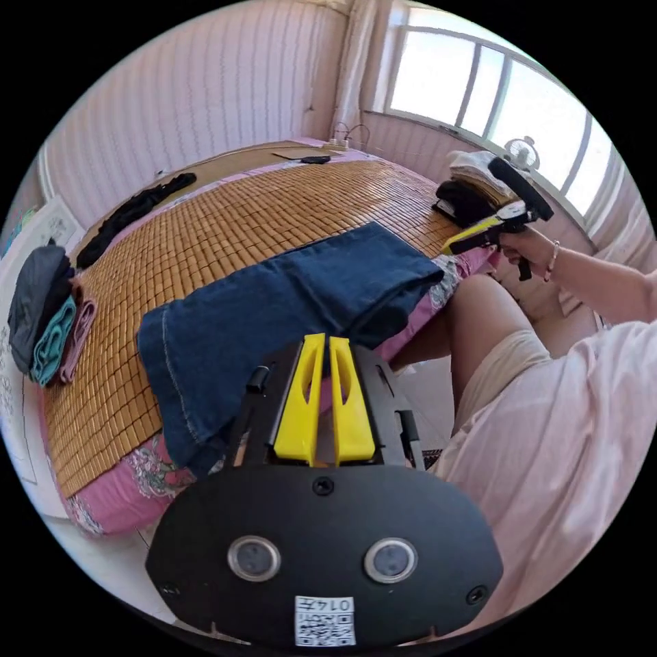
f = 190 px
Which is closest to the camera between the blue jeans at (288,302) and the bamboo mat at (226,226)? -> The blue jeans is nearer the lens.
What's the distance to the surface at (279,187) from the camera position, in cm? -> The depth is 67.5 cm.
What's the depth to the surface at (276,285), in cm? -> Maybe 38.6 cm.
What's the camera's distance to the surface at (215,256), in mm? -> The camera is 448 mm from the surface at (215,256).
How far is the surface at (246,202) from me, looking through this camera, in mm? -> It's roughly 600 mm from the lens.
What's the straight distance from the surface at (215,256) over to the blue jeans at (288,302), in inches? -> It's about 11.3 in.
